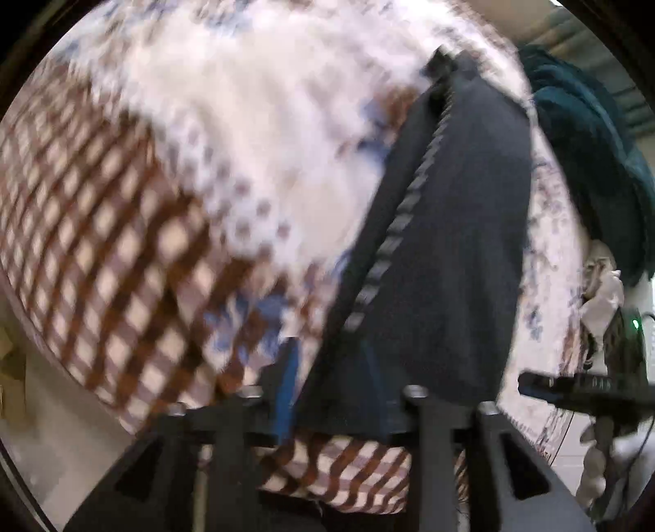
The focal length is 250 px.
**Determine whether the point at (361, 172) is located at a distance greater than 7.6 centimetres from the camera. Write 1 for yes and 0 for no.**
1

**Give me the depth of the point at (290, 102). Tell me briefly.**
17 centimetres, roughly.

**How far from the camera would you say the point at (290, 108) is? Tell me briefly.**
Looks like 17 centimetres.

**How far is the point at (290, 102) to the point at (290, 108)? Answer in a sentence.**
I get 1 centimetre.

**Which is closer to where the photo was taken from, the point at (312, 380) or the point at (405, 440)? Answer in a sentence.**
That would be the point at (405, 440).

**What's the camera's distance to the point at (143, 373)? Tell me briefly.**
Estimated at 11 centimetres.

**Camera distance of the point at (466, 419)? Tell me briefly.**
Roughly 6 centimetres.

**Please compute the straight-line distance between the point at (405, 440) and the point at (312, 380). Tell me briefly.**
About 10 centimetres, straight-line.

